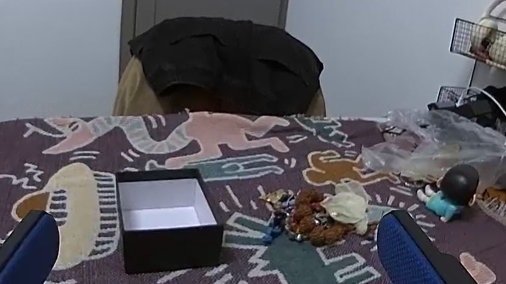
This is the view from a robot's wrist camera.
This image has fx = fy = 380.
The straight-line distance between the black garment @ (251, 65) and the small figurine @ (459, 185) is 58.5 cm.
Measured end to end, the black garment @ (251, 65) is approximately 48.6 cm.
